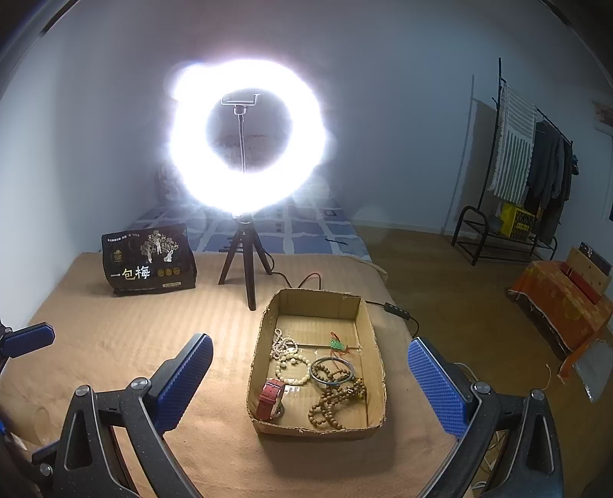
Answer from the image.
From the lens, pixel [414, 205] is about 71.1 in away.
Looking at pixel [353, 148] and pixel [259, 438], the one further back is pixel [353, 148].
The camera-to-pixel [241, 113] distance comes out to 13.0 in.
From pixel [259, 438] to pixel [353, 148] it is 68.4 in.
